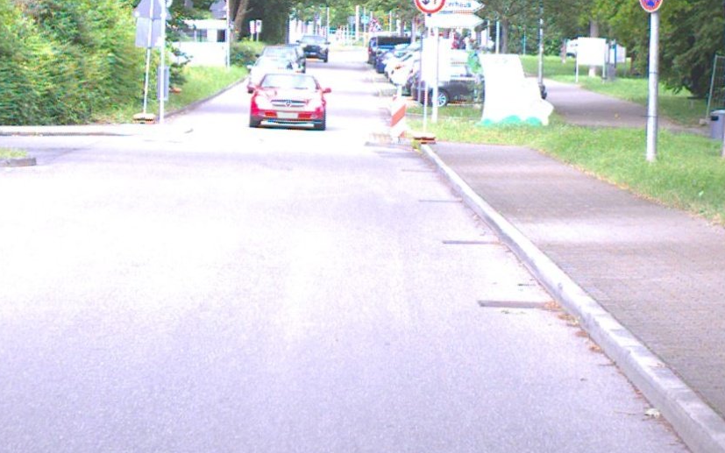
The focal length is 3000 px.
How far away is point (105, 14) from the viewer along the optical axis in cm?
6095

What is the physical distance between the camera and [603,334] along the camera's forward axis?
17.4 metres

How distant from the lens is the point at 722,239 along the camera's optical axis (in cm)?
2476

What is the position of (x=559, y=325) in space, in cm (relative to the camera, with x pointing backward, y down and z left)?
(-1783, 58, -117)

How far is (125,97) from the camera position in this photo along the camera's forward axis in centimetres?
6325

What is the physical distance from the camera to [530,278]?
21.9 meters

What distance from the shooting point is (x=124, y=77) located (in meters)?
63.1

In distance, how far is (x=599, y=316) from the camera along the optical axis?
1838 cm

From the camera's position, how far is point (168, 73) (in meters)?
69.8

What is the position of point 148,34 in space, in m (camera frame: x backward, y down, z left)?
(-65.66, -4.17, 4.68)

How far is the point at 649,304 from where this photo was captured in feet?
59.5

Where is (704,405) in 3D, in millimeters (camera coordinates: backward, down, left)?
(-12812, 755, -1456)
